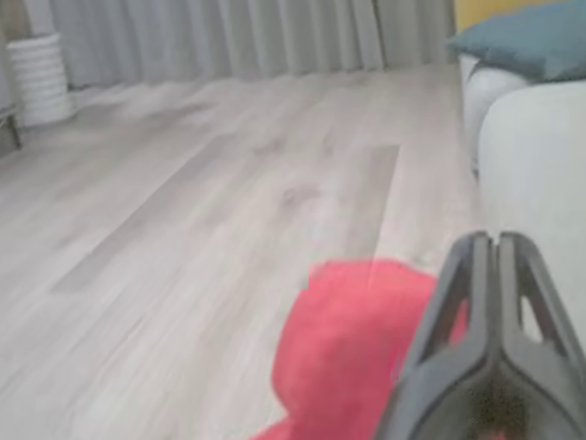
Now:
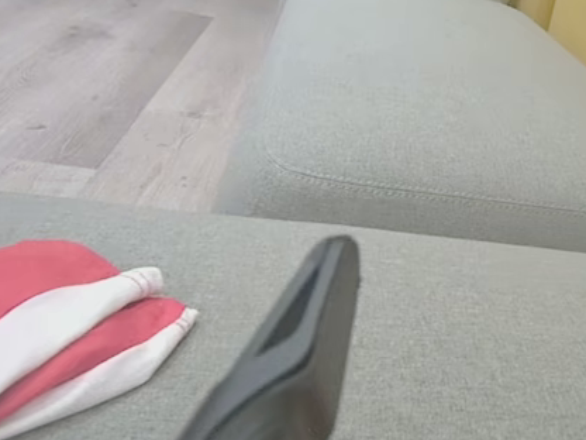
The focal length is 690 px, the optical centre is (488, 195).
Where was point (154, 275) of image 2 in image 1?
out of view
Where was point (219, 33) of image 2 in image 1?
[410, 160]
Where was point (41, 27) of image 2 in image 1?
[260, 199]
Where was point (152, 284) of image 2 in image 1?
out of view
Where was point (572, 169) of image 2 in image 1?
out of view
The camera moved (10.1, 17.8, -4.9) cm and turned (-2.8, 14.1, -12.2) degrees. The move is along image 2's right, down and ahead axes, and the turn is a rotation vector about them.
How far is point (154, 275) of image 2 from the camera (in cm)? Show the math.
Match in image 1: out of view, so can't triangulate
Estimated depth ≈ 32.7 cm
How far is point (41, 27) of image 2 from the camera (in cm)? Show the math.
Match in image 1: (260, 199)
Lens distortion: too large to triangulate
Estimated depth ≈ 180.6 cm
